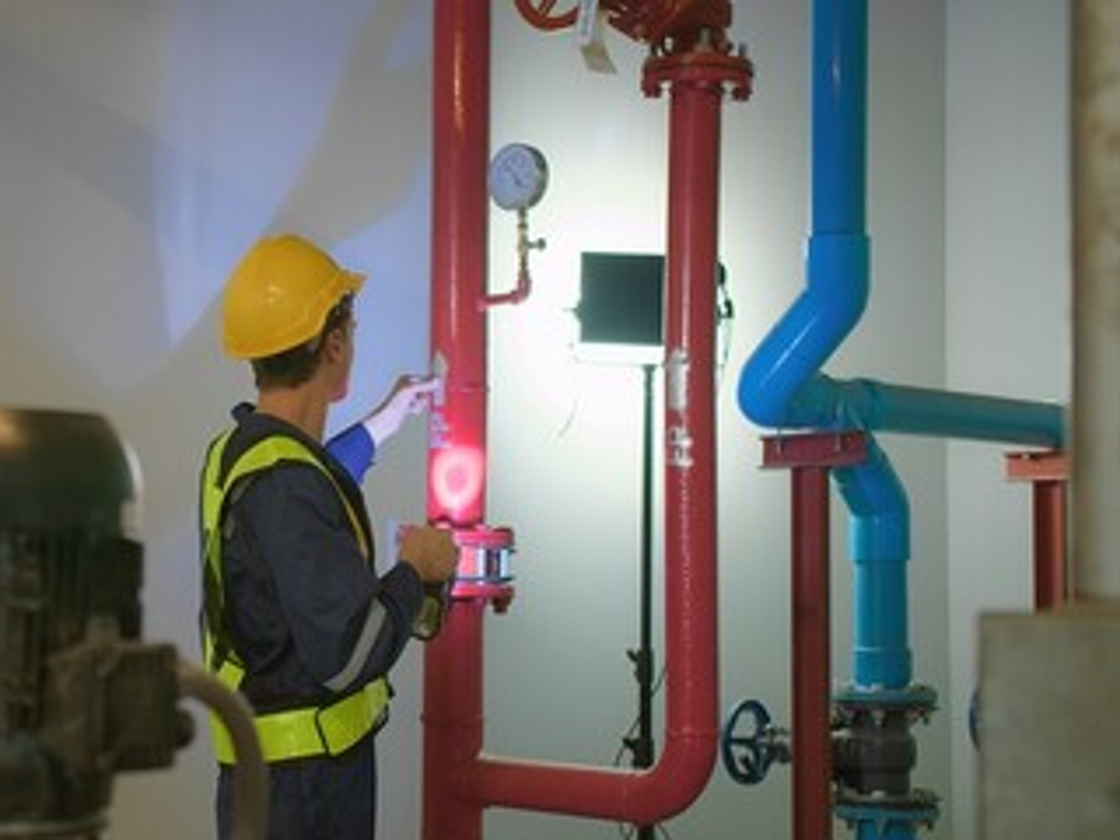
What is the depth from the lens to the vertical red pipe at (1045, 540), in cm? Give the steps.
Edges: (1037, 451), (1037, 610)
Real span across the view ≈ 32.8 cm
Apparent span = 610 - 451 = 159 px
Focal length ≈ 1590 px
Distance from the camera = focal length * real span / apparent span = 1590 * 32.8 / 159 = 328.0 cm
